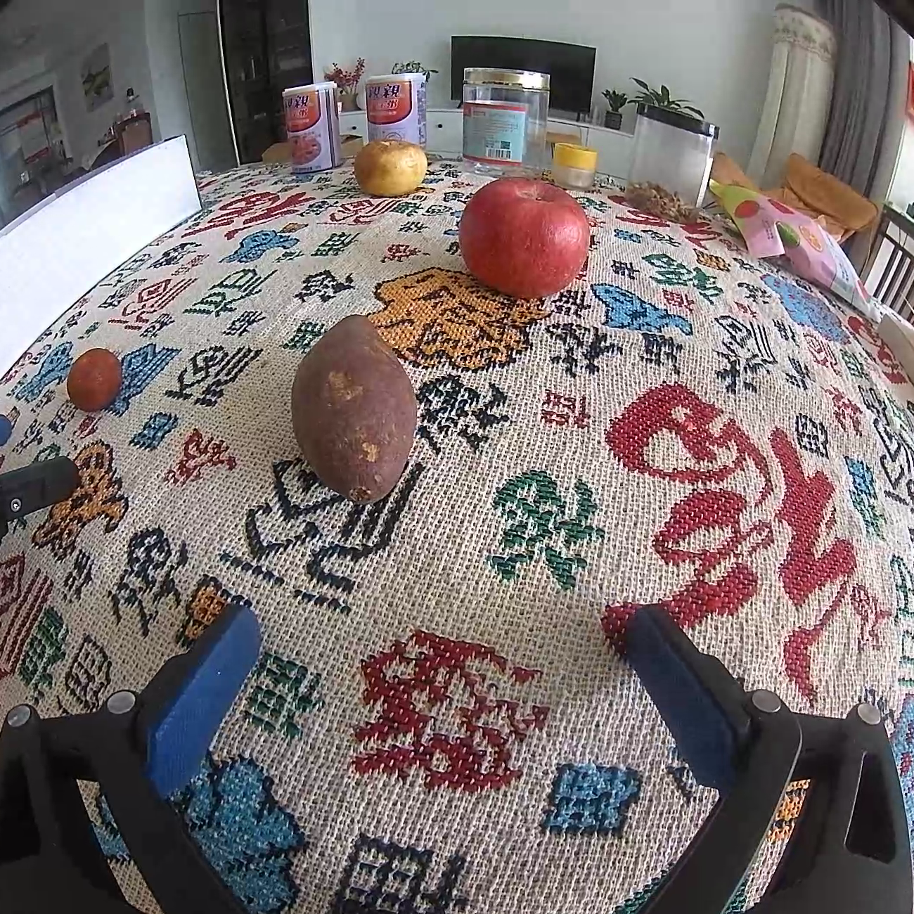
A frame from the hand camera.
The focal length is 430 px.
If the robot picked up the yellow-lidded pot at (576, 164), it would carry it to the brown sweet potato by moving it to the left in the frame.
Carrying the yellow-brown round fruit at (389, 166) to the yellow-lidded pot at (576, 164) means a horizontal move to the right in the frame.
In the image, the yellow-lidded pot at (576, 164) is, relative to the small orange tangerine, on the right.
